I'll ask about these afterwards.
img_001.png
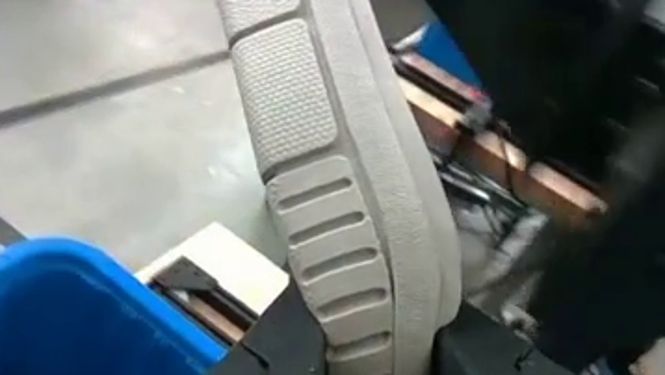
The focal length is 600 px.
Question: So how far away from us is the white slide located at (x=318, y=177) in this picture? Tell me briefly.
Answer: 3.2 inches from the camera.

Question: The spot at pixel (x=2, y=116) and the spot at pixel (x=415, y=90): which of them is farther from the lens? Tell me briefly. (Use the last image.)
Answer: It's the spot at pixel (x=2, y=116).

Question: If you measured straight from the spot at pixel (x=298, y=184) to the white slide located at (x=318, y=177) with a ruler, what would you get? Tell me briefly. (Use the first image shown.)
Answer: Around 0.1 inches, point to point.

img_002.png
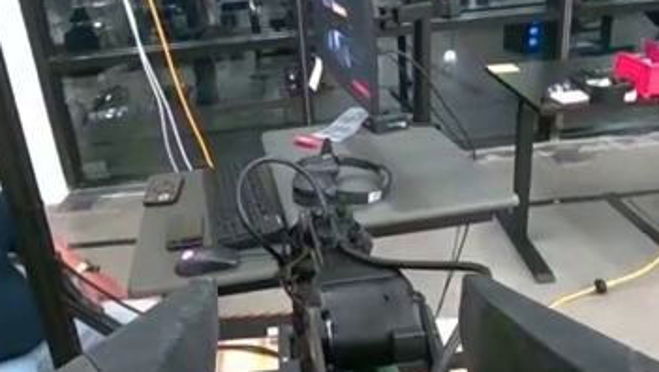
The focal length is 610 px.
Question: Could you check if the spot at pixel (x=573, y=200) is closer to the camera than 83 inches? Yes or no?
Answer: no

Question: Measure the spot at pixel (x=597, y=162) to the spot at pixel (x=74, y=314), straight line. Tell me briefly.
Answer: That's roughly 145.7 inches.

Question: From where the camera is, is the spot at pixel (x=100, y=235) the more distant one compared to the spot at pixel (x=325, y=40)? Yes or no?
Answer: yes

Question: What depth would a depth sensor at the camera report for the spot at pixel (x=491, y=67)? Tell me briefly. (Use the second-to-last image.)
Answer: About 6.3 inches.

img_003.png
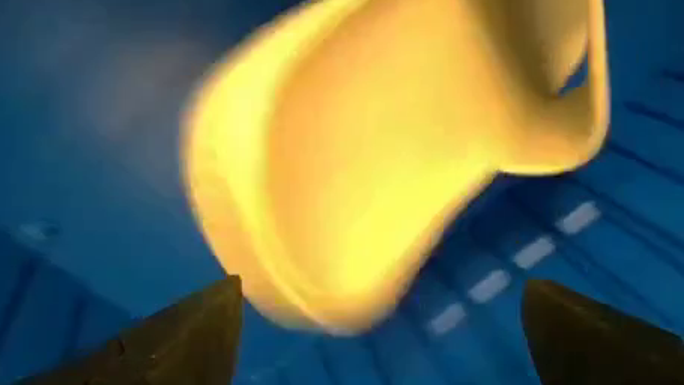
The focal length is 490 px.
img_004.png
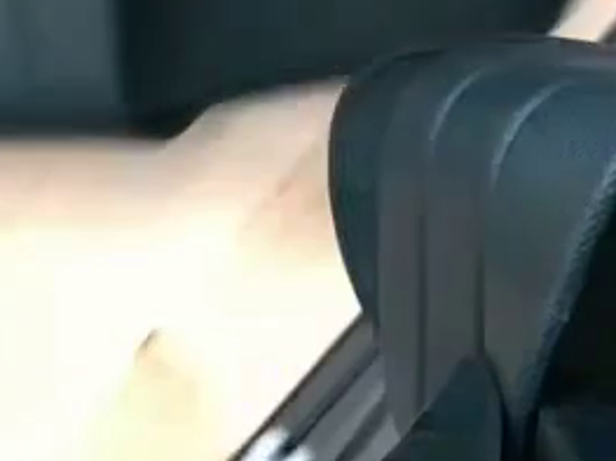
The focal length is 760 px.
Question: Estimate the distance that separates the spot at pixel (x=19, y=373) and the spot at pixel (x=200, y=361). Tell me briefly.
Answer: Around 2.4 inches.

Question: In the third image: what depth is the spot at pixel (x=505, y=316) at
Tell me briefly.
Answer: 10.2 inches, roughly.

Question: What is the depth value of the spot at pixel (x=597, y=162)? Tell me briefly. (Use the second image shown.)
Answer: About 153.8 inches from the camera.

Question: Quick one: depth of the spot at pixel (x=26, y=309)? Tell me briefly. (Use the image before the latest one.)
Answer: I'd say 8.6 inches.

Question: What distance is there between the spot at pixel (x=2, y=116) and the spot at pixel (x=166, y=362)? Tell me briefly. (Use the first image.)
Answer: Close to 87.1 inches.

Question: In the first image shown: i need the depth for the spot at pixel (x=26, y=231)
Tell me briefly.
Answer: Around 74.8 inches.

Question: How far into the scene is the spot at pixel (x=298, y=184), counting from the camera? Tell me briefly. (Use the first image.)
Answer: Its depth is about 3.2 inches.

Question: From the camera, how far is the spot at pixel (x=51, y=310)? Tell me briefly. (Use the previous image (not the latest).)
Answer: 9.1 inches, roughly.

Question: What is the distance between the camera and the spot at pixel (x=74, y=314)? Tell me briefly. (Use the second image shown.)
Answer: The camera is 32.5 inches from the spot at pixel (x=74, y=314).

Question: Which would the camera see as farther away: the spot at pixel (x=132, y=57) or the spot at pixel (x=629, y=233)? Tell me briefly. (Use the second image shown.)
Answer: The more distant is the spot at pixel (x=132, y=57).

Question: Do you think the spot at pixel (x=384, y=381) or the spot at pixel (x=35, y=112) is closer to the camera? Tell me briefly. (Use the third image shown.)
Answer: Closer: the spot at pixel (x=35, y=112)

